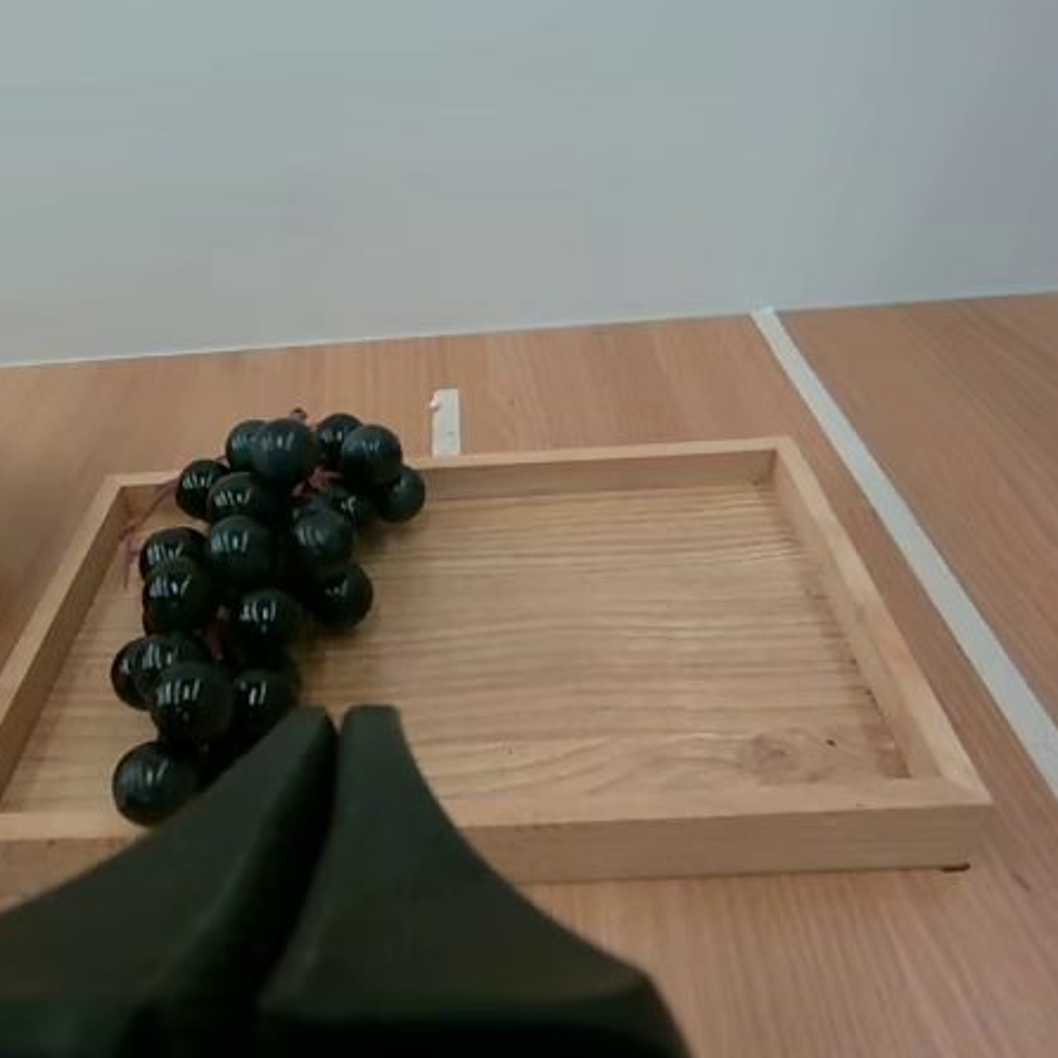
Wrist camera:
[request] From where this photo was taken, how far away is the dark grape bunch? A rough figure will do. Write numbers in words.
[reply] two hundred fifty-four millimetres
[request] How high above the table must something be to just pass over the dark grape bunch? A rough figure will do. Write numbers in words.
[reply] sixty-six millimetres
